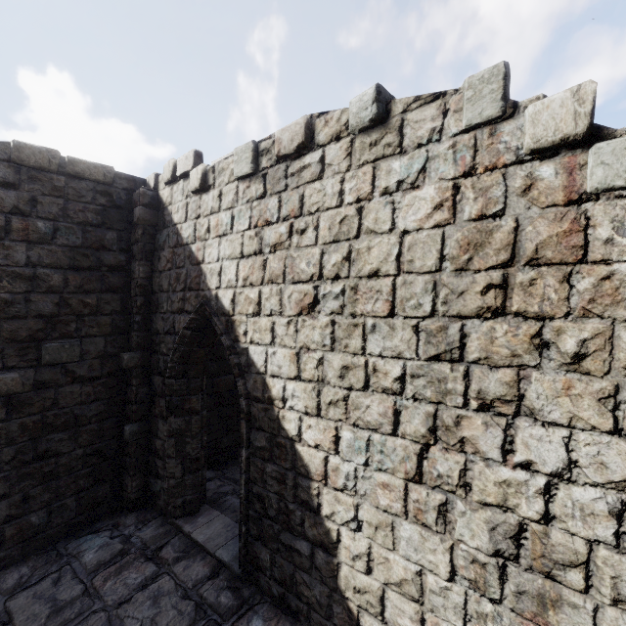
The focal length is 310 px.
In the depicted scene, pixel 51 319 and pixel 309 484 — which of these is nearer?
pixel 309 484

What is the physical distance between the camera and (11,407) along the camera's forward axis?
5.10 m

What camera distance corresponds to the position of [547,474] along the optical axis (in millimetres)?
2488

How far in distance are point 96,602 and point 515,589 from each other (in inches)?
214

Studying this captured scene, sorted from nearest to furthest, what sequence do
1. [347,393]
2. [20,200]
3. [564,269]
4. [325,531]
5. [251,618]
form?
[564,269] < [347,393] < [325,531] < [251,618] < [20,200]

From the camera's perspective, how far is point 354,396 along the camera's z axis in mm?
3566

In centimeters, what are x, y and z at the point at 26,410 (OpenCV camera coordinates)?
(-480, 163, 525)

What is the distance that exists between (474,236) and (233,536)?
241 inches

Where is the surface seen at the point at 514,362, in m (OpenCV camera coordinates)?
(1.67, 0.41, 2.61)

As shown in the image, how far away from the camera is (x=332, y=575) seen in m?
3.82

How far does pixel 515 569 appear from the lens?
263 centimetres

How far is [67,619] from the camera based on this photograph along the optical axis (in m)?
4.21

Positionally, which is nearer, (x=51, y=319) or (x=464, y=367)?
(x=464, y=367)

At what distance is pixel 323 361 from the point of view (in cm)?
383

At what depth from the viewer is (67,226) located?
558 centimetres

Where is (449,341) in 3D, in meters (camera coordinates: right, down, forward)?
(1.27, 0.27, 2.92)

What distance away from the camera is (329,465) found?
382cm

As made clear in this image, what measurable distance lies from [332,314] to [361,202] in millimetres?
1305

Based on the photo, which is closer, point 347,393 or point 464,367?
point 464,367

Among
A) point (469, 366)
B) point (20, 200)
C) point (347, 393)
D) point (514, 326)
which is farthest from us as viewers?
point (20, 200)

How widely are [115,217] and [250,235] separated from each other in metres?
3.44

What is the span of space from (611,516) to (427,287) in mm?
2154

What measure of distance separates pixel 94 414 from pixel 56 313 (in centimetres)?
203
